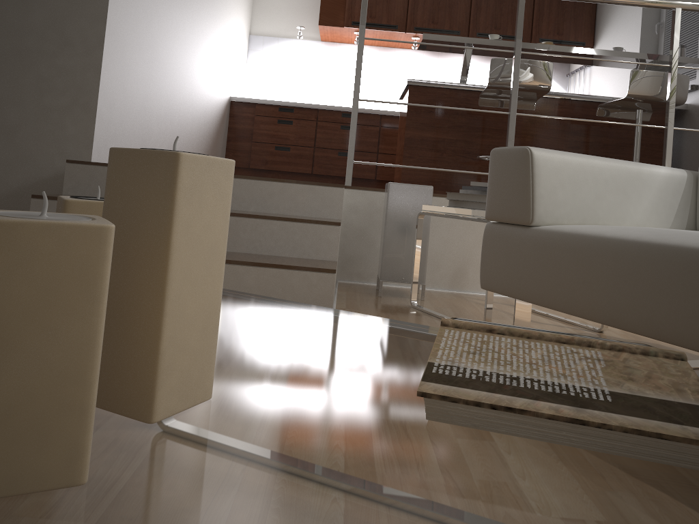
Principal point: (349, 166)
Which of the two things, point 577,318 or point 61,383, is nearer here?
point 61,383

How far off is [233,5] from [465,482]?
18.5 ft

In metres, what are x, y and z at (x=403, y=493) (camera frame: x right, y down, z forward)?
(0.03, 0.18, 0.33)

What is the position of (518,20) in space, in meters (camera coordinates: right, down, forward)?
(0.81, -0.70, 2.88)

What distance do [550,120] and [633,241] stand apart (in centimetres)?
306

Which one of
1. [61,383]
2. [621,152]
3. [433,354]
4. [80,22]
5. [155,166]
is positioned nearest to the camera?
[61,383]

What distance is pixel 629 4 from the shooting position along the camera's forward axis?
2886 mm

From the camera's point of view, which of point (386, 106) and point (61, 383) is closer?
point (61, 383)

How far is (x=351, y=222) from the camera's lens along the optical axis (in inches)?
111

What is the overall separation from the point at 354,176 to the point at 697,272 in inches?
187

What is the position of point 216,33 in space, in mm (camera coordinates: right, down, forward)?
(-1118, -1123, 5033)

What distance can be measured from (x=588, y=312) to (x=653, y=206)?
541 mm

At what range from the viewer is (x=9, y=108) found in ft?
9.30

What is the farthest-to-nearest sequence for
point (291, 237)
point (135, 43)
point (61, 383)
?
point (135, 43), point (291, 237), point (61, 383)

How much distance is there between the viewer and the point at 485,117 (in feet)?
13.5

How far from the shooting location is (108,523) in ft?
0.92

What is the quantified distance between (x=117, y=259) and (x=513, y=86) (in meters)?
2.66

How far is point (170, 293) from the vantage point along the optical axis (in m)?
0.40

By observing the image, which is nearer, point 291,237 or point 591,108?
point 291,237

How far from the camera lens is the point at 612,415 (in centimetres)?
39

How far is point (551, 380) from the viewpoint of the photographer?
17.4 inches

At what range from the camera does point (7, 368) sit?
0.29 metres

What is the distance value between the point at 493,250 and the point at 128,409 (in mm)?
1308
